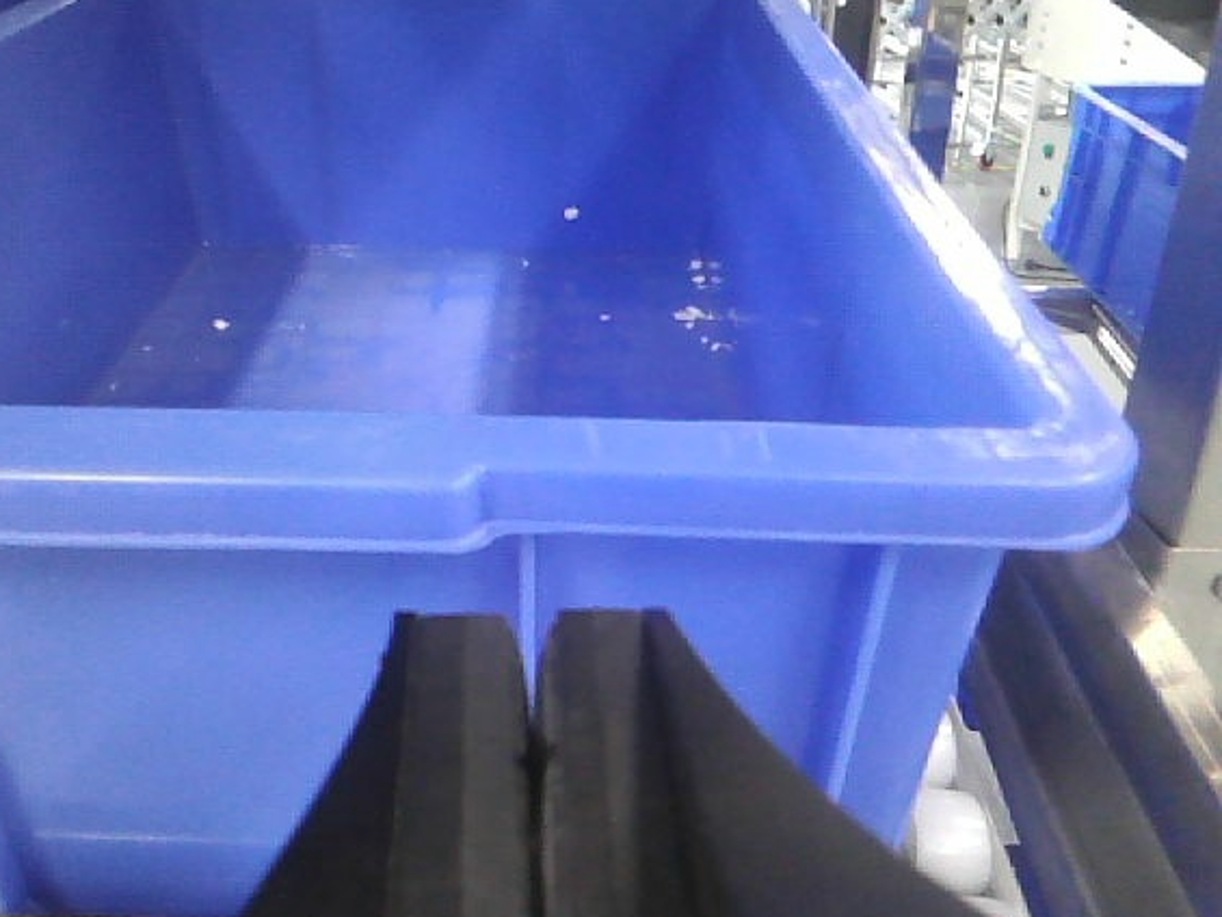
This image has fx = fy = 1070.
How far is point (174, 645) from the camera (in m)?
0.224
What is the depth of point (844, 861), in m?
0.071
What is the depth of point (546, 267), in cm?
63.6
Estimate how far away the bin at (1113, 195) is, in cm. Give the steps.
Actual size ≈ 19.0 cm
Opposite edges: (1093, 291), (1138, 86)
Size in pixels = sqrt((1138 - 1093)^2 + (291 - 86)^2) = 210 px
Depth = focal length * actual size / size in pixels = 1070 * 19.0 / 210 = 96.8 cm
